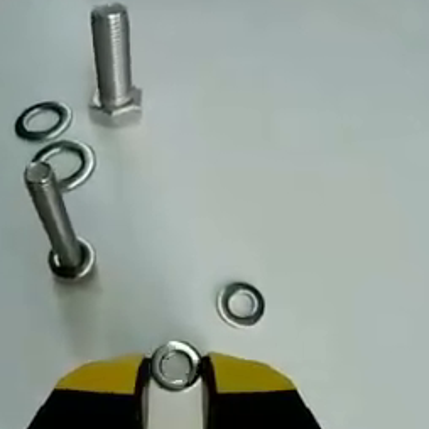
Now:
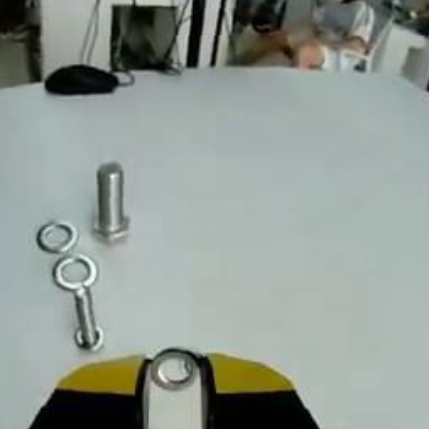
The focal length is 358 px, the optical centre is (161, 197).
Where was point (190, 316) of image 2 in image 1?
[229, 223]
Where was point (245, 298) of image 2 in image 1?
[308, 198]
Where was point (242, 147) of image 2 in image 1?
[286, 25]
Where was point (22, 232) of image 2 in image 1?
[1, 120]
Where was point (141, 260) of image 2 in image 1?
[157, 145]
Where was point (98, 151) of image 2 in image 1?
hidden
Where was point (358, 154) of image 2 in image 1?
[420, 49]
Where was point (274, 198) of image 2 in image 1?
[332, 79]
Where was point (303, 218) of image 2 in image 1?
[370, 105]
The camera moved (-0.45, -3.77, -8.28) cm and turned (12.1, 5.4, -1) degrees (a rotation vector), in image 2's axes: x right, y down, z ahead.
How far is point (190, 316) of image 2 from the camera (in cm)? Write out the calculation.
Same point in image 1: (229, 223)
Lens distortion: too large to triangulate
Depth ≈ 24.8 cm
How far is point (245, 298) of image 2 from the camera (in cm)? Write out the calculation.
Same point in image 1: (308, 198)
Lens distortion: too large to triangulate
Depth ≈ 26.4 cm
